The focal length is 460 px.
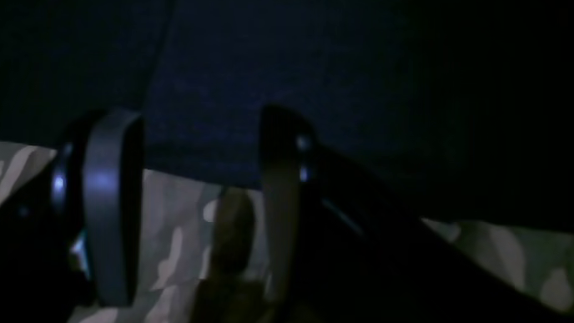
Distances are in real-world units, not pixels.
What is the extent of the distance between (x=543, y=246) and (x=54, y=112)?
10.85 inches

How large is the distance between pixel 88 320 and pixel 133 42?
18.1cm

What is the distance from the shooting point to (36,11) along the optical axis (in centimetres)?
30.0

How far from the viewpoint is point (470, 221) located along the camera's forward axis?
27.4 centimetres

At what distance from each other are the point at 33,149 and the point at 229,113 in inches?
4.84

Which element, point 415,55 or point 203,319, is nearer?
point 203,319

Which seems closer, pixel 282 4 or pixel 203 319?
pixel 203 319

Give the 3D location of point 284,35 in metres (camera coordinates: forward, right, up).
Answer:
(0.317, -0.003, 0.087)

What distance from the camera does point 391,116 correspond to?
11.94 inches

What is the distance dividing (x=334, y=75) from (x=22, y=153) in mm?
204

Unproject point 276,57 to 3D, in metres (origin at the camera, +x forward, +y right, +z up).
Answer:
(0.310, -0.008, 0.070)

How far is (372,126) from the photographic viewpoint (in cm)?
29.9

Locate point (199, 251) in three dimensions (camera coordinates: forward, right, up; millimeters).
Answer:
(249, -48, -50)

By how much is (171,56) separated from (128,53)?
29mm

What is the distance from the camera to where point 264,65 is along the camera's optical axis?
30.6 centimetres

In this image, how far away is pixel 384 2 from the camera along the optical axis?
33.9cm

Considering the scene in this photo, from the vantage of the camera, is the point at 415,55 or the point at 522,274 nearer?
the point at 522,274

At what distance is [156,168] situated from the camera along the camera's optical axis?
26.8 centimetres

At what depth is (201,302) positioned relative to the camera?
0.784 feet

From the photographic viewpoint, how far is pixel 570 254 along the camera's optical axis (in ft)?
0.758

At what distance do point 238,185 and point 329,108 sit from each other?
0.078 meters
